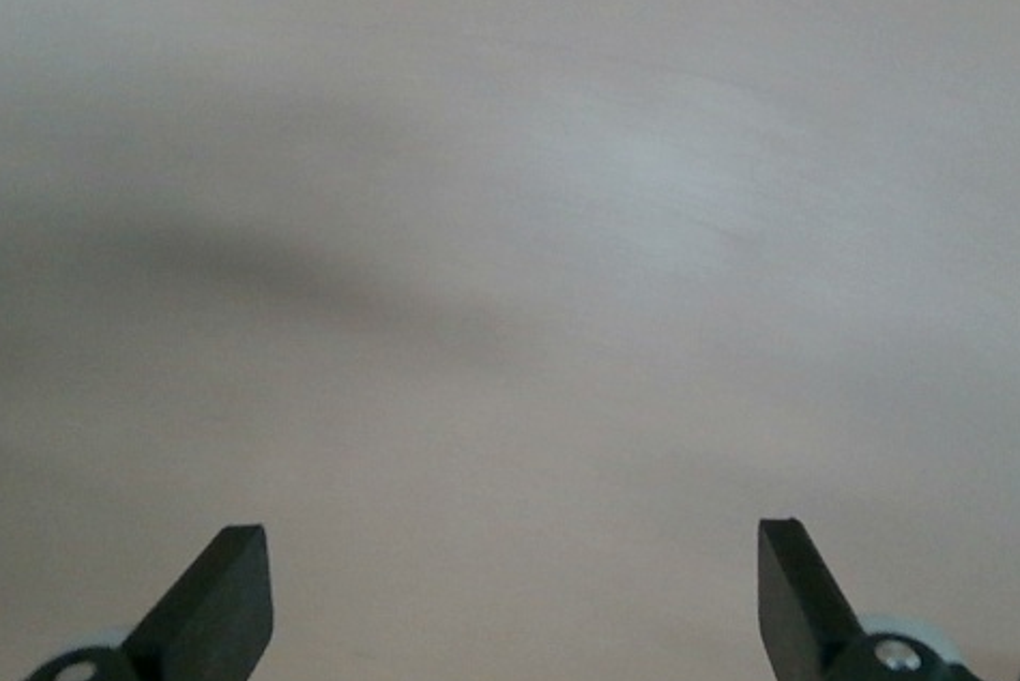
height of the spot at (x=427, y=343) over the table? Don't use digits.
zero millimetres
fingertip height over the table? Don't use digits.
one hundred ninety-eight millimetres
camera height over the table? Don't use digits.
three hundred fifty-three millimetres
